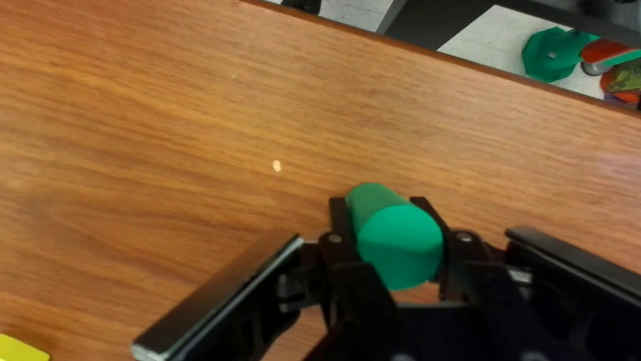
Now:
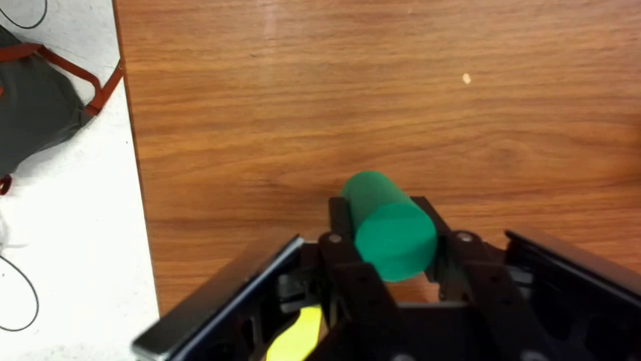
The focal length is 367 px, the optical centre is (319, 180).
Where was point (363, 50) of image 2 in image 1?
[174, 99]
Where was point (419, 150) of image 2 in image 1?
[207, 224]
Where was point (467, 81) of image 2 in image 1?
[277, 169]
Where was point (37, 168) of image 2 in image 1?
out of view
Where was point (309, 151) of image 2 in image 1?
[85, 186]
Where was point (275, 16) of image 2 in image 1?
[88, 31]
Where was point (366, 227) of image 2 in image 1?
moved
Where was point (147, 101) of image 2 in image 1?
out of view
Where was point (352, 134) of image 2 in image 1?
[137, 183]
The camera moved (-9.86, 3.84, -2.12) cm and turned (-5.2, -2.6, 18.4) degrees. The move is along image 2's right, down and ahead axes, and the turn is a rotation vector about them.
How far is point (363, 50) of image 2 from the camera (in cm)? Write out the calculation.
Match in image 1: (174, 99)
Lens distortion: small
Without the rotation = (174, 99) rotated by (5.2, 2.6, -18.4) degrees = (167, 114)
Shift in x = 167 - 363 = -196 px
Pixels from centre = 167 - 319 = -152 px
Depth = (focal length * move right - pixels from centre * move ahead) / shift = (367 * (-9.86) - (-152) * (-2.12)) / (-196) = (-3618.62 - 322.24) / (-196) = -3940.86 / (-196) = 20.1 cm
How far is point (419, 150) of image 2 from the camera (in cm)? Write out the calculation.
Match in image 1: (207, 224)
Lens distortion: small
Without the rotation = (207, 224) rotated by (5.2, 2.6, -18.4) degrees = (240, 220)
Shift in x = 240 - 419 = -179 px
Pixels from centre = 240 - 319 = -79 px
Depth = (focal length * move right - pixels from centre * move ahead) / shift = (367 * (-9.86) - (-79) * (-2.12)) / (-179) = (-3618.62 - 167.48) / (-179) = -3786.1 / (-179) = 21.2 cm
